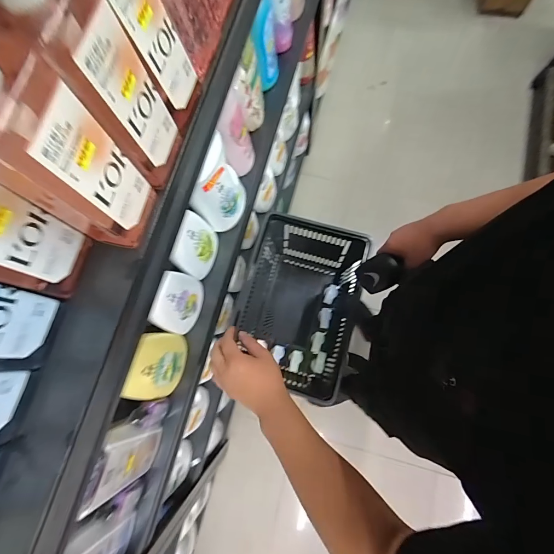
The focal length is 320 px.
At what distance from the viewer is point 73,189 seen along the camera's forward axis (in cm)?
23.2

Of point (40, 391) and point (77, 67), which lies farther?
point (40, 391)

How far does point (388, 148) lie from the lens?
7.555ft

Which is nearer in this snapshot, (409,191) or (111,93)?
(111,93)

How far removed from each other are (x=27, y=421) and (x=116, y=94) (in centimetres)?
30.5

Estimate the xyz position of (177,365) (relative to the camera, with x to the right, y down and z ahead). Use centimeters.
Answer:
(-18.6, 16.4, 60.0)

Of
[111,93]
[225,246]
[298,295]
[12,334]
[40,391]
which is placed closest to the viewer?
[111,93]

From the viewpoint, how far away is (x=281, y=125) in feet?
3.42

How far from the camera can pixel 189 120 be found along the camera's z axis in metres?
0.37

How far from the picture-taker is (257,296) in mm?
1101

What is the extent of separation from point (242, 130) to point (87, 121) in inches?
17.44

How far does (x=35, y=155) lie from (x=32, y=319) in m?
0.16

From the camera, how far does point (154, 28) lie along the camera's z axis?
0.931 ft

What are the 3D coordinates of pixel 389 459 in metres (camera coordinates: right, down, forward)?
(0.484, 0.785, 1.388)

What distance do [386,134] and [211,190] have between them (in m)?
2.11

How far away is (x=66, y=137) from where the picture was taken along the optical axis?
217mm

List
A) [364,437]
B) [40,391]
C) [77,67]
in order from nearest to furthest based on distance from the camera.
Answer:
[77,67], [40,391], [364,437]

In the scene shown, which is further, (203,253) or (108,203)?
(203,253)

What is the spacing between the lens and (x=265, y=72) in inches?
28.88

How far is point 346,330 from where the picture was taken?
35.17 inches

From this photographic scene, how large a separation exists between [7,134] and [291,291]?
0.98 meters

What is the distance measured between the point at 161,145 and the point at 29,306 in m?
0.19

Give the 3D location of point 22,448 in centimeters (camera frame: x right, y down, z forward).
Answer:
(-23.5, 15.8, 29.7)
